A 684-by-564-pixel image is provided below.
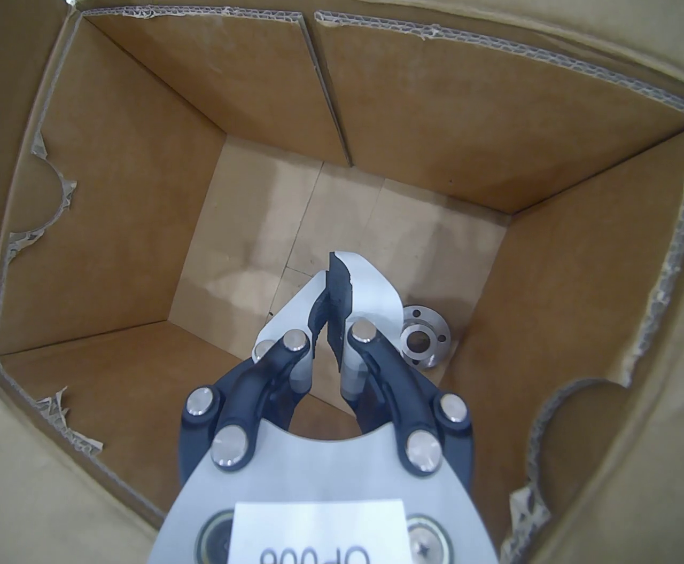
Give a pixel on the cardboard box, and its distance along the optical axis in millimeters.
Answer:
[134,212], 205 millimeters

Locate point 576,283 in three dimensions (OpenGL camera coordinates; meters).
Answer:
(0.110, -0.006, -0.107)

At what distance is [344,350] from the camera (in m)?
0.084

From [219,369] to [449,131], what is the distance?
261 mm

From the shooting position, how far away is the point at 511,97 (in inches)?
3.77

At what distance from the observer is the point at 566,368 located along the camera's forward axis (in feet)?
0.316

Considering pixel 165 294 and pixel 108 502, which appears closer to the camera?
pixel 108 502

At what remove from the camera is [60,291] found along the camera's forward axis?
16.6cm

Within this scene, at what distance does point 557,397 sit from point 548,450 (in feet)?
0.066

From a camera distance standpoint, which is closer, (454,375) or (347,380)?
(347,380)

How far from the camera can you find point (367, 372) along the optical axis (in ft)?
0.268

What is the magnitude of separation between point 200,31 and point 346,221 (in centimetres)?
16.4

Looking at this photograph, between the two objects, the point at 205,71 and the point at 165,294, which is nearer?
the point at 205,71

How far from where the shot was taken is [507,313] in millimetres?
159

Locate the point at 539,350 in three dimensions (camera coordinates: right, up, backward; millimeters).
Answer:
(99, -38, -116)

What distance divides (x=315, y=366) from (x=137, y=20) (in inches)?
10.98

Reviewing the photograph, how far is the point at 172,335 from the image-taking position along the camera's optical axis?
0.850 feet

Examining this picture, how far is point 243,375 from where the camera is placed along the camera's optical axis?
0.239 feet

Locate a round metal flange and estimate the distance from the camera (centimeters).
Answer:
[422, 342], 22.4 centimeters
